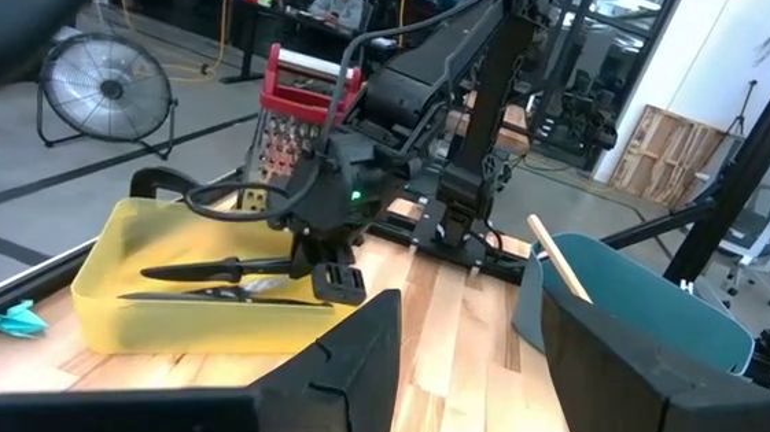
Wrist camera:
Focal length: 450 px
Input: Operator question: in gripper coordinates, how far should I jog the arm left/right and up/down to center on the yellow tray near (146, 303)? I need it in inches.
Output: Left by 10 in and down by 5 in
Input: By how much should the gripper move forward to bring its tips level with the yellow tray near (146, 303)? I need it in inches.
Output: 9 in
